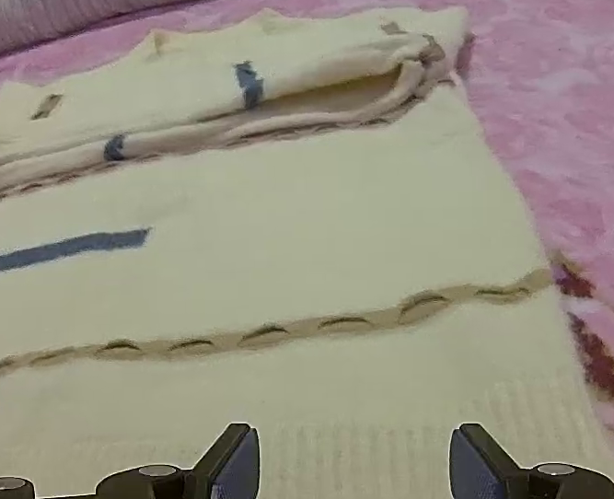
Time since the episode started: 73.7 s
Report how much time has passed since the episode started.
73.7 seconds have passed since the episode started.
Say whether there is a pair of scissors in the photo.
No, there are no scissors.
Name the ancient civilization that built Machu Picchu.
Machu Picchu was built by the Inca civilization.
Which of the two, pixel (581, 244) or pixel (600, 165), is further from the camera?
Pixel (600, 165).
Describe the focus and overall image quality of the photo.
The image is somewhat soft and grainy, with fine details slightly blurred.
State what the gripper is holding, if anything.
Nothing, the gripper is empty.
